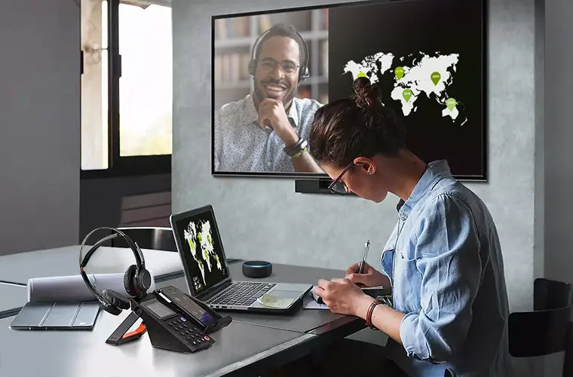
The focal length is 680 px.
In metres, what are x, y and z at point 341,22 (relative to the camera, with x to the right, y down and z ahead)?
(0.27, -0.83, 3.41)

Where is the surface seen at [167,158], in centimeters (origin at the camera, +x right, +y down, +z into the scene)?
(-99, -25, 567)

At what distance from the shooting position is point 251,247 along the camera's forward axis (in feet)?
12.5

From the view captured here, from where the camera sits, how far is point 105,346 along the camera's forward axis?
5.17 ft

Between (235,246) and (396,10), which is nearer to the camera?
(396,10)

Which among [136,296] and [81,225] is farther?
[81,225]

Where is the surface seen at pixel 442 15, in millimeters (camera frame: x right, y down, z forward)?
(720, -801, 3148)

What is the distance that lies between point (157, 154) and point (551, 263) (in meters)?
3.47

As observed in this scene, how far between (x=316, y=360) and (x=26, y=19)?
10.1 feet

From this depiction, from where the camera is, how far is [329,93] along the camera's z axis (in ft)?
11.4

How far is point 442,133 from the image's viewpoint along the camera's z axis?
316 centimetres

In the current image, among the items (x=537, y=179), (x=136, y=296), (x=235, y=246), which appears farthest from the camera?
(x=235, y=246)

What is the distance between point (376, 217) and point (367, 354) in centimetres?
132

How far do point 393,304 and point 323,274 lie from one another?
2.25 ft

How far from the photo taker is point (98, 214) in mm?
5148

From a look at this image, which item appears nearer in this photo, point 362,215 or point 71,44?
point 362,215

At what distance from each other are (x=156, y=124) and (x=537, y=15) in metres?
3.44

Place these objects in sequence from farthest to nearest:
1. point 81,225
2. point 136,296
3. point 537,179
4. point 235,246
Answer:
point 81,225 → point 235,246 → point 537,179 → point 136,296

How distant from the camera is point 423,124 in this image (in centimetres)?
319

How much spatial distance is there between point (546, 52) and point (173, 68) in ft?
7.04

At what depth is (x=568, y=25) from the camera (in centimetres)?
296

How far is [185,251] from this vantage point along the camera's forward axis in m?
1.96

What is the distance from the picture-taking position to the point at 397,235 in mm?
1905
